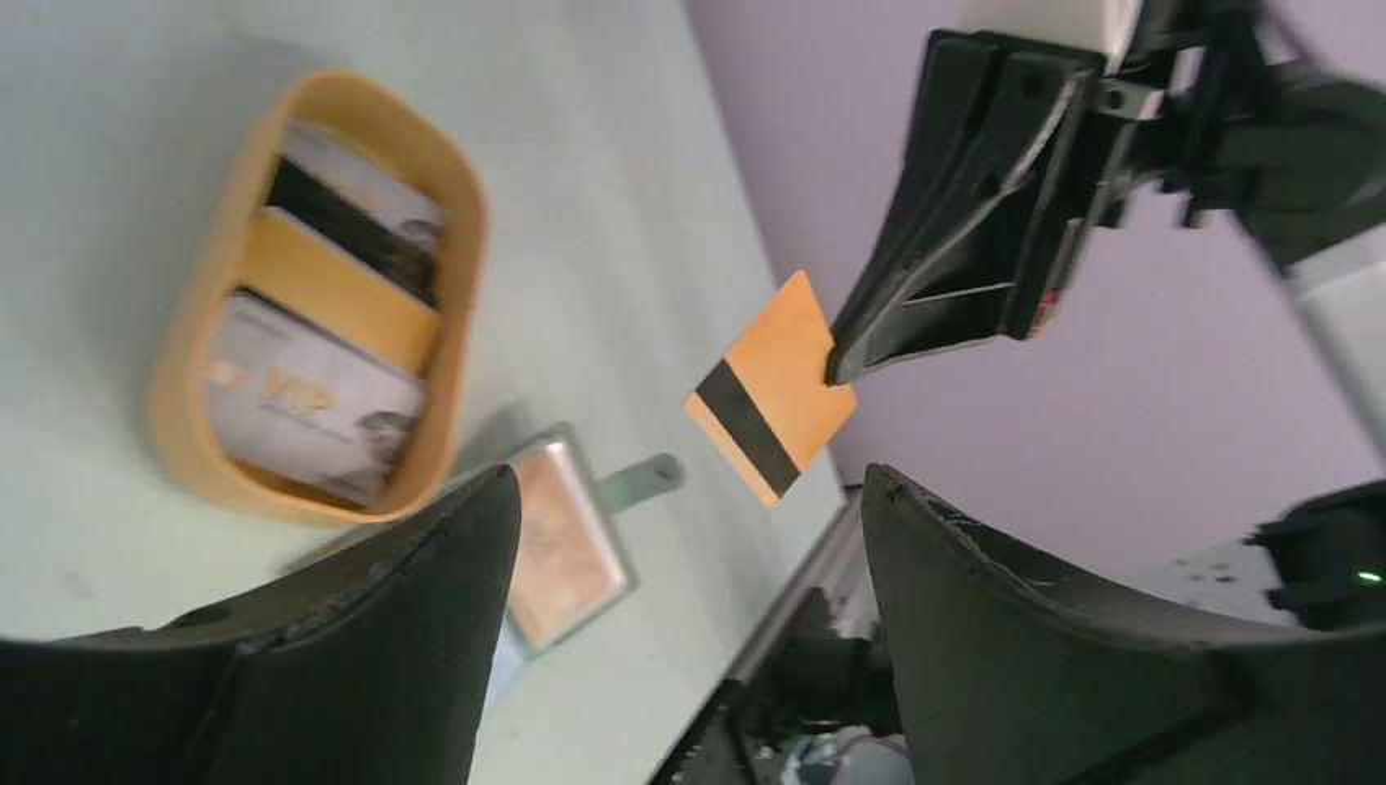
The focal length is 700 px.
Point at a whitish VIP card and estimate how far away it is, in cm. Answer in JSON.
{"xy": [314, 408], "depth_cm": 27.1}
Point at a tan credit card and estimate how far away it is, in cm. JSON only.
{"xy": [767, 409], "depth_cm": 22.7}
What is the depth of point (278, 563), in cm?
27.1
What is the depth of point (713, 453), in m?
0.567
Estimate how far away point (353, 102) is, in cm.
31.4
